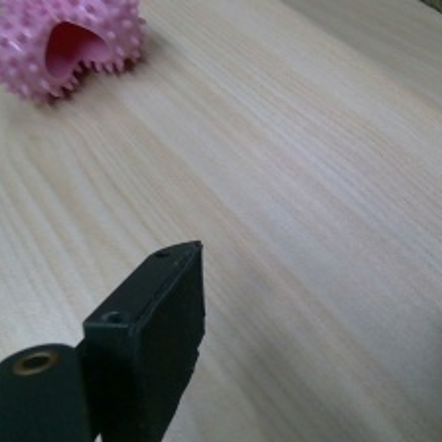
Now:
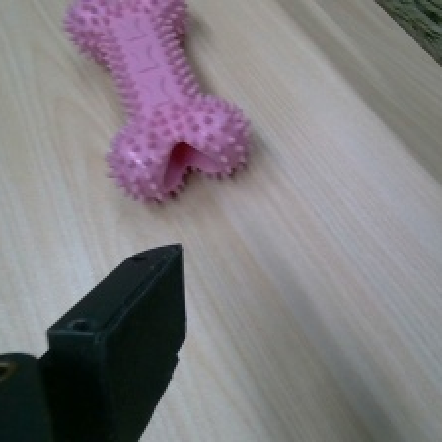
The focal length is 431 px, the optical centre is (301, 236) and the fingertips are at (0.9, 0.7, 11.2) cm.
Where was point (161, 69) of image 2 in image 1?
out of view
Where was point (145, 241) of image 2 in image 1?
[38, 145]
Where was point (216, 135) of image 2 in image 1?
[96, 6]
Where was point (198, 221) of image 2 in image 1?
[98, 117]
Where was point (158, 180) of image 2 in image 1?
[39, 61]
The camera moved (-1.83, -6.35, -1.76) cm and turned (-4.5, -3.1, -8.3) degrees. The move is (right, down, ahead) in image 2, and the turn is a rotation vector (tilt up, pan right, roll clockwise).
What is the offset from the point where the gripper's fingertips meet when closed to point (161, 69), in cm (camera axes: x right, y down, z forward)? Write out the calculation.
Match in image 1: out of view, so can't triangulate
Depth ≈ 18.0 cm
Right of the camera = (x − centre x) × depth ÷ focal length = (161 − 301) × 18.0 ÷ 431 = -5.8 cm
Down from the camera = (y − centre y) × depth ÷ focal length = (69 − 236) × 18.0 ÷ 431 = -7.0 cm
From the fingertips = (right, down, depth) − fingertips = (-5.8, -7.0, 18.0) − (0.9, 0.7, 11.2) = (-6.7, -7.7, 6.8) cm
If I closed now, would that point be between the fingertips? no
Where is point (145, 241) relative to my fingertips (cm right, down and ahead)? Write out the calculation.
Match in image 1: (38, 145)
Lens distortion: small
Corrected for the turn = (38, 145) rotated by (4.5, 3.1, 8.3) degrees = (81, 77)
Parallax in y = 77 − 241 = -164 px
Pixels from centre = 77 − 236 = -159 px
Depth = (focal length × move down − pixels from centre × move ahead) ÷ parallax = (431 × (-6.35) − (-159) × (-1.76)) ÷ (-164) = (-2736.85 − 279.84) ÷ (-164) = -3016.69 ÷ (-164) = 18.4 cm
Right of the camera = (x − centre x) × depth ÷ focal length = (145 − 301) × 18.4 ÷ 431 = -6.7 cm
Down from the camera = (y − centre y) × depth ÷ focal length = (241 − 236) × 18.4 ÷ 431 = 0.2 cm
From the fingertips = (right, down, depth) − fingertips = (-6.7, 0.2, 18.4) − (0.9, 0.7, 11.2) = (-7.6, -0.5, 7.2) cm
If I closed now, would that point be between the fingertips? no
